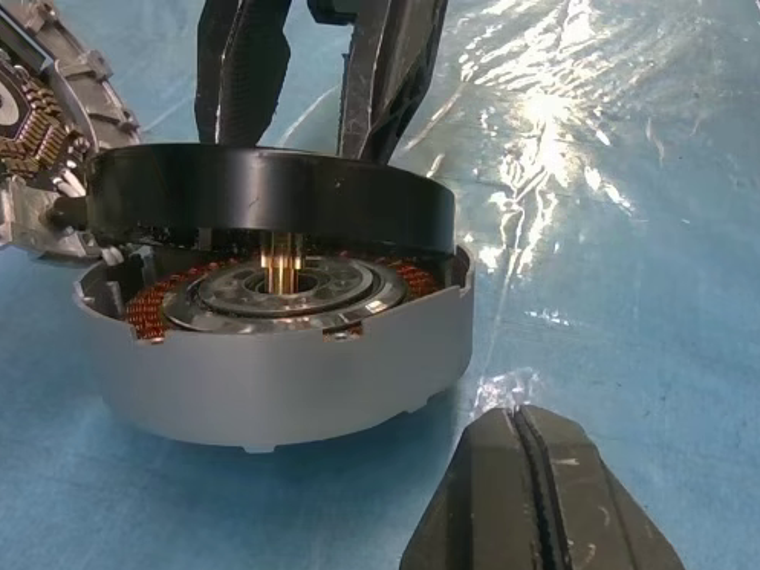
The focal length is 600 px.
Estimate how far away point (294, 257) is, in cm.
11.7
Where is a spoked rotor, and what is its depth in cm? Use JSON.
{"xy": [269, 191], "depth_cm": 9.7}
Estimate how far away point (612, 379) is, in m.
0.176
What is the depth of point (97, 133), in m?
0.149
